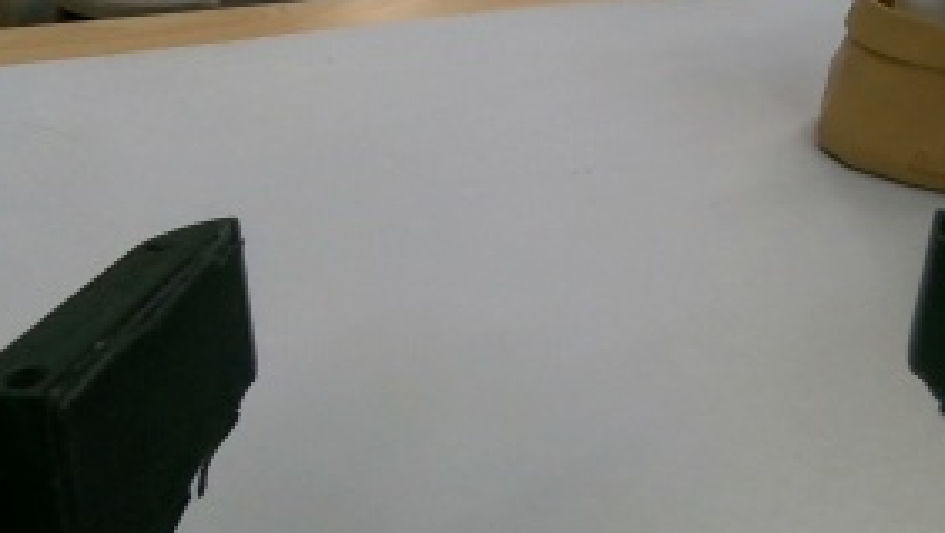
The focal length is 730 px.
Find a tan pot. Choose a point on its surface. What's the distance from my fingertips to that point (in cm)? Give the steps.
Where the fingertips would meet: pixel (565, 249), depth ≈ 11.4 cm
Tan pot: pixel (923, 75), depth ≈ 31.0 cm
Forward = object depth − fingertip depth = 31.0 − 11.4 = 19.6 cm
Right of the fingertips ≈ 17.0 cm
Down from the fingertips ≈ -6.2 cm
Total distance = √(forward² + right² + down²) = √(19.6² + 17.0² + (-6.2)²) = 26.7 cm
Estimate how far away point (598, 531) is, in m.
0.18
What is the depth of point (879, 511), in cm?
19.7
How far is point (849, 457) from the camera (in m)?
0.21
